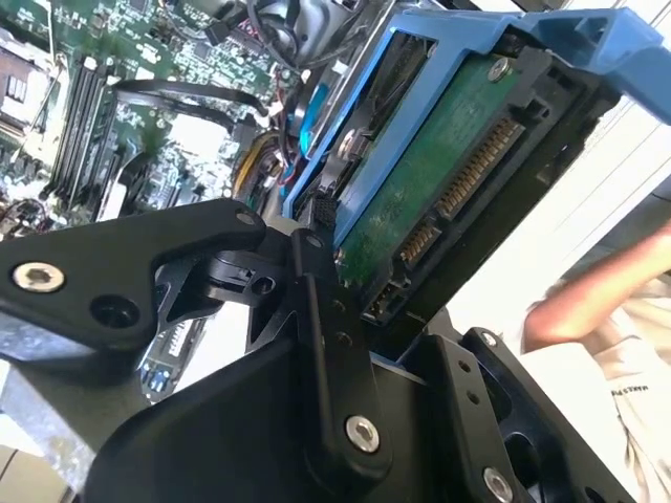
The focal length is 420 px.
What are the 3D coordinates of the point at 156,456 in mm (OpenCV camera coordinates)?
(-23, 27, 53)

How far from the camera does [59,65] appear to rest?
0.356 meters

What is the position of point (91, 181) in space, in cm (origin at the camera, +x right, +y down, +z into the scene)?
(-23.6, -6.7, 40.1)

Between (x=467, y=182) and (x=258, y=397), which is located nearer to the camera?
(x=258, y=397)

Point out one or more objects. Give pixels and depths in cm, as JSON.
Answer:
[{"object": "green board", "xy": [429, 190], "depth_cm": 10.4}]

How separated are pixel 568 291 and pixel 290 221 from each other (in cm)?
60.0

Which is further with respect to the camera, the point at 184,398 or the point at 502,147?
the point at 502,147

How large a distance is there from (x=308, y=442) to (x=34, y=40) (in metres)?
0.433

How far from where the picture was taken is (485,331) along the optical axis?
0.121 m

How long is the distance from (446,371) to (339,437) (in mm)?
38

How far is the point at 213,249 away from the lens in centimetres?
9.4

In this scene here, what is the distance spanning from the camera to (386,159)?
130 millimetres

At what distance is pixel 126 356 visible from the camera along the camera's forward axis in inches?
2.45

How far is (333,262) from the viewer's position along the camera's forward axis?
0.382 feet

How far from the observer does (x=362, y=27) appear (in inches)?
10.24

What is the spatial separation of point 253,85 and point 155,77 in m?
0.086

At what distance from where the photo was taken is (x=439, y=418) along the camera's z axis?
0.271ft

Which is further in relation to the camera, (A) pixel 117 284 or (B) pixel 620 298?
(B) pixel 620 298
